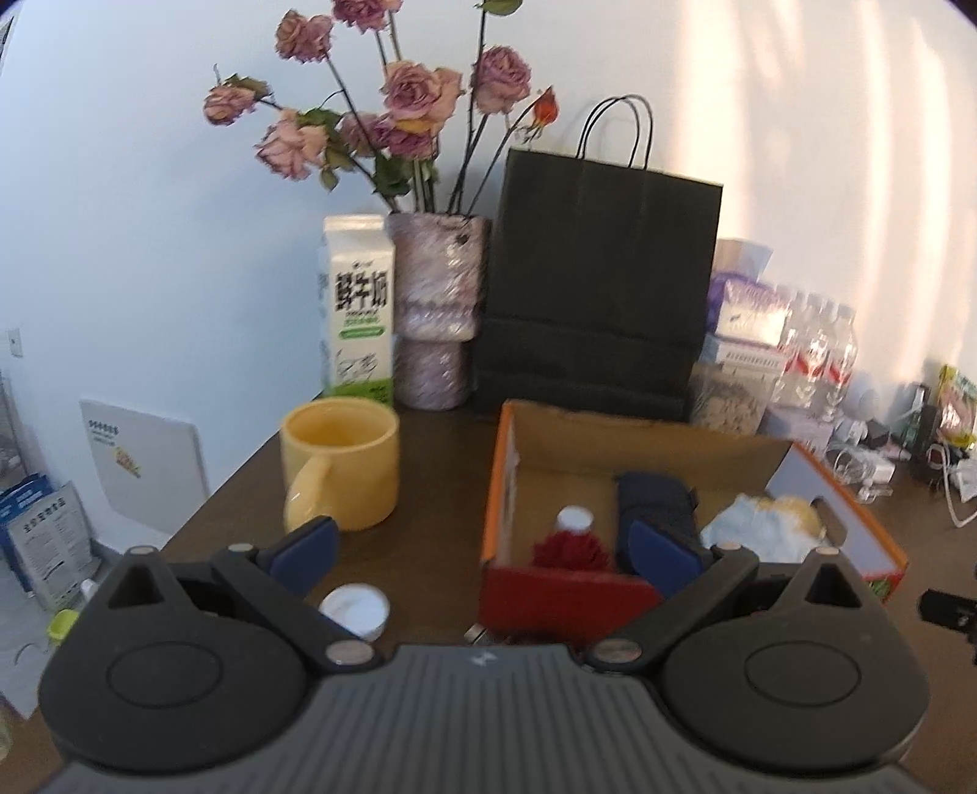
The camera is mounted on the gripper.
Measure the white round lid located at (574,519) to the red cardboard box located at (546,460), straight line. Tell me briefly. Around 9.4 centimetres.
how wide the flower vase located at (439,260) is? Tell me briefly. roughly 10.0 centimetres
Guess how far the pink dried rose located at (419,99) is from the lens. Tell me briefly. That's 34.9 centimetres.
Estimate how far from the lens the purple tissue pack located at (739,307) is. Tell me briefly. Around 45.7 centimetres.
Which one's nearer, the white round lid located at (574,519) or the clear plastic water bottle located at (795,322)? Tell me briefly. The white round lid, I think.
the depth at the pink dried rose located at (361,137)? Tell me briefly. Roughly 45.2 centimetres.
